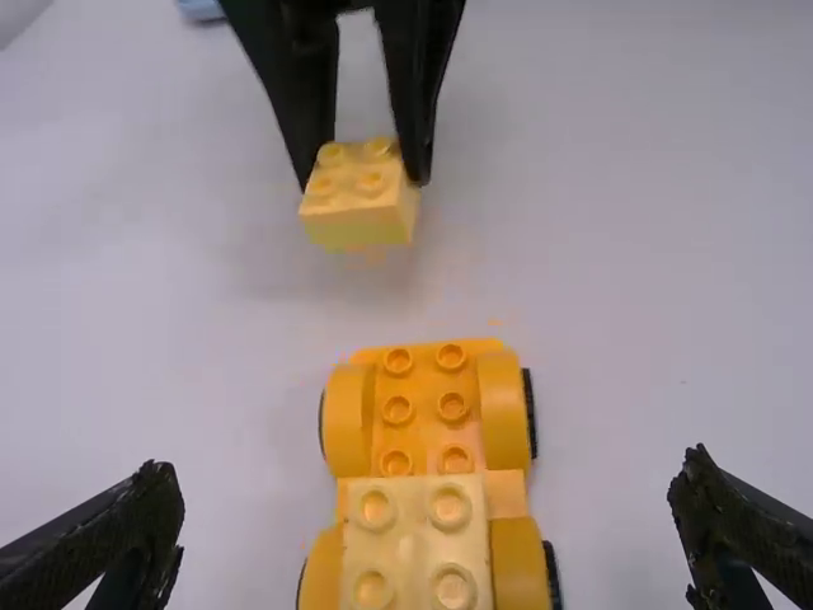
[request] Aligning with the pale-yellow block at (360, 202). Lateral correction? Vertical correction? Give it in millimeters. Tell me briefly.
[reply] Roughly 18 millimeters to the left and 34 millimeters up.
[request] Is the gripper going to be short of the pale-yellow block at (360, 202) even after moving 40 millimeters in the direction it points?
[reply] yes
